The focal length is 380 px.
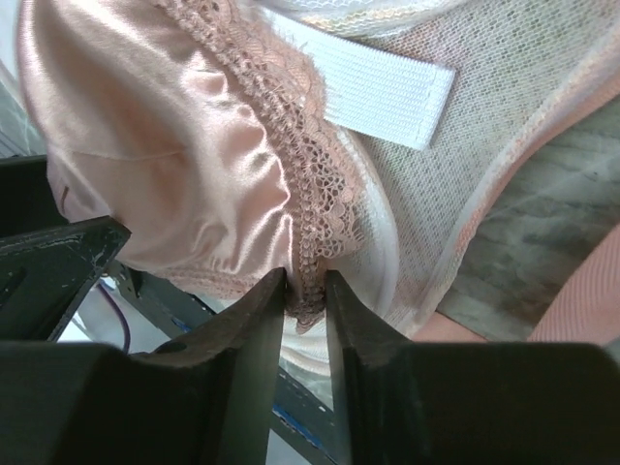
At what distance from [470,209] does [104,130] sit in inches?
4.98

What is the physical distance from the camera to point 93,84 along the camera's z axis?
0.126m

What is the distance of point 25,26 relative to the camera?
0.113m

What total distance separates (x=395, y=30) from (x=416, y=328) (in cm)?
10.4

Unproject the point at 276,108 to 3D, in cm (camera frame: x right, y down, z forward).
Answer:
(-1.2, -3.6, 11.2)

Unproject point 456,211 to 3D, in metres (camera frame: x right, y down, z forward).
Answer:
(0.041, -0.006, 0.113)

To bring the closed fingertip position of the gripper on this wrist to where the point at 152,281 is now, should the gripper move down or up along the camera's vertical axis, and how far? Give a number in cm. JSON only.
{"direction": "down", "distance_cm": 2.9}

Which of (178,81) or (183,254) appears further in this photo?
(183,254)

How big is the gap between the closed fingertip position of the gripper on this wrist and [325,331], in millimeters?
40

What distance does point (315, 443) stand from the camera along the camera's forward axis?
1.055 feet

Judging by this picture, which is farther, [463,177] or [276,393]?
[276,393]

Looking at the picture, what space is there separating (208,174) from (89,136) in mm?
43

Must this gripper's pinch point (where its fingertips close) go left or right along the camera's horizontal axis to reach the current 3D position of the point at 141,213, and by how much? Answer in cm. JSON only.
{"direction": "left", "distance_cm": 6.8}

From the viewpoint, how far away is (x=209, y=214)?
0.161m

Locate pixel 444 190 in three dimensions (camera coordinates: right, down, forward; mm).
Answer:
(37, -12, 110)

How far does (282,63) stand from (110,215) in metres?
0.097

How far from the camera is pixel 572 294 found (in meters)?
0.109

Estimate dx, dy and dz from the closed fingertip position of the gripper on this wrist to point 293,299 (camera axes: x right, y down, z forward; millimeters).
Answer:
(-4, 9, -1)

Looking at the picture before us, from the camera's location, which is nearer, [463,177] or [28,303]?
[463,177]

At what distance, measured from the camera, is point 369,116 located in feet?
0.332

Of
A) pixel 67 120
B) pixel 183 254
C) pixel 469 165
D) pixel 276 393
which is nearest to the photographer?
pixel 469 165

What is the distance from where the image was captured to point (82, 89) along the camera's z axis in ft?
0.413

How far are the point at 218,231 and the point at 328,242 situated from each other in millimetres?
57

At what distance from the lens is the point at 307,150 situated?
11.7 centimetres

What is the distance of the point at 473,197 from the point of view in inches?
4.23

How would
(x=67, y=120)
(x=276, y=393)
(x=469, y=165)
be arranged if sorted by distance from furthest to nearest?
(x=276, y=393)
(x=67, y=120)
(x=469, y=165)

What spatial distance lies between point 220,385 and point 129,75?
0.349 feet
